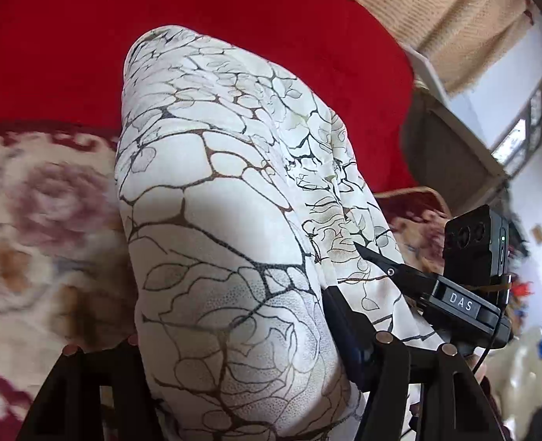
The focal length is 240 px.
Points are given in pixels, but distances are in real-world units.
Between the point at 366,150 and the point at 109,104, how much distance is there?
1.973 feet

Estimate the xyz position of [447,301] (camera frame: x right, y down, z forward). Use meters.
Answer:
(0.129, 0.057, 0.132)

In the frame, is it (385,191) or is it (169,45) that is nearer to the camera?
(169,45)

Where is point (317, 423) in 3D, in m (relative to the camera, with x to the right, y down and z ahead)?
(0.018, 0.072, 0.061)

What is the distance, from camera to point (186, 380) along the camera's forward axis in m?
0.059

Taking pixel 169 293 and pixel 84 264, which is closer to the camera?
pixel 169 293

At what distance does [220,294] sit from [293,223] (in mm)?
43

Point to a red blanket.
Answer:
[218, 18]

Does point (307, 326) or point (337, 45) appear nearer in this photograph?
point (307, 326)

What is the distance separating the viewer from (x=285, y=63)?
0.431 meters

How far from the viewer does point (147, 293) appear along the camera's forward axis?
0.069 meters

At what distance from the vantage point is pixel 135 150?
91 mm

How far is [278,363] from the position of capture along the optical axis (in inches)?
2.61

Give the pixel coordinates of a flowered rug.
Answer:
[24, 210]

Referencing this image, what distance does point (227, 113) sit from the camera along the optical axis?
11.5cm

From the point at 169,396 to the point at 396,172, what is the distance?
824mm

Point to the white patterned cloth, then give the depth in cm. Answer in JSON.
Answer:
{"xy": [218, 202], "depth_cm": 8.6}

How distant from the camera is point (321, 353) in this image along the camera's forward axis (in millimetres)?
76

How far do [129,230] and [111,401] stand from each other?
0.137 m

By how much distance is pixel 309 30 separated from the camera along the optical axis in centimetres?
41.6
